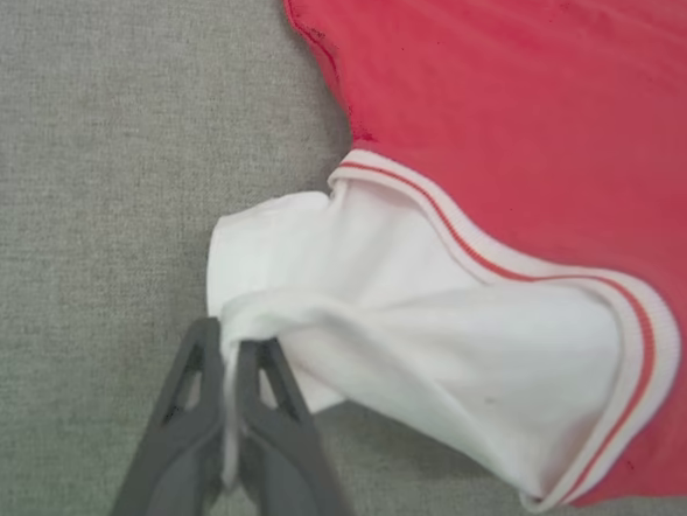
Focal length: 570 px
[INFO] the white panel near (428, 350) camera range (cm): 14
[INFO] sensor-to-spot at pixel (491, 146) distance (cm): 22
[INFO] the spot at pixel (228, 16) camera distance (cm): 22
